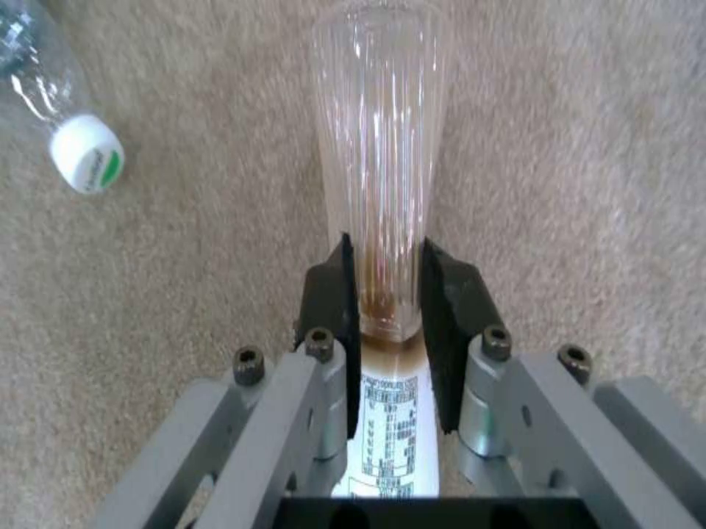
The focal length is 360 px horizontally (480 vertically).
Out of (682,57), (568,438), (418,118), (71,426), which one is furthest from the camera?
(71,426)

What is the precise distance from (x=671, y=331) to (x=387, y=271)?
145 millimetres

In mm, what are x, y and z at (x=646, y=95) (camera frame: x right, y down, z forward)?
(133, -59, 162)

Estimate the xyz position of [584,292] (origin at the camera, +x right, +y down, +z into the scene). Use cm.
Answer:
(11.1, 0.9, 17.2)

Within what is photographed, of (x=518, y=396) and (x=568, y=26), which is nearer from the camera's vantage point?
(x=518, y=396)

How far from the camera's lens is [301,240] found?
19.3cm

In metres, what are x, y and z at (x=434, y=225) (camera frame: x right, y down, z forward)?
(0.041, -0.016, 0.180)

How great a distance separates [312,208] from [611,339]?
0.509ft

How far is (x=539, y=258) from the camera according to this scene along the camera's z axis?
17.4 centimetres

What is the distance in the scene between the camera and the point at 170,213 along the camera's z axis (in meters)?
0.205

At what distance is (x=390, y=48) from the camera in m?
0.114

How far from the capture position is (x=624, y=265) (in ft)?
0.551

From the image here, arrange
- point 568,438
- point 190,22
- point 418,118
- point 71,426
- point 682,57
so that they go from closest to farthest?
point 568,438 < point 418,118 < point 682,57 < point 190,22 < point 71,426

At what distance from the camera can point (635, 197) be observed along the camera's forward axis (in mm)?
165

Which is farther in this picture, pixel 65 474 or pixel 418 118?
pixel 65 474

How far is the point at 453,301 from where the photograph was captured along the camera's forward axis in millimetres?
97

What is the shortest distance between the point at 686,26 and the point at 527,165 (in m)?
0.078

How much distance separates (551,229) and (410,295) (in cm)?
9.2

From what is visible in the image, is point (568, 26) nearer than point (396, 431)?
No

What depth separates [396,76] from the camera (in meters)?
0.115

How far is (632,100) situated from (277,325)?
192 millimetres

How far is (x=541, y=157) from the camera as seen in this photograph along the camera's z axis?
6.73 inches

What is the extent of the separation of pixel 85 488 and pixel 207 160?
177 millimetres
